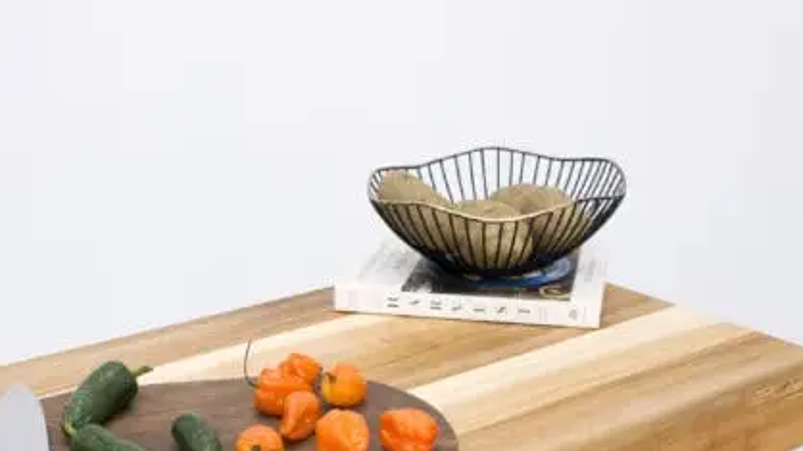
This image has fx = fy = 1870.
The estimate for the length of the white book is 0.29 metres.
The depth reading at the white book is 2.02 metres.
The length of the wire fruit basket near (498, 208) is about 0.27 metres.
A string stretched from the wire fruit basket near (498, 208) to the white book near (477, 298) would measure 0.10 metres.
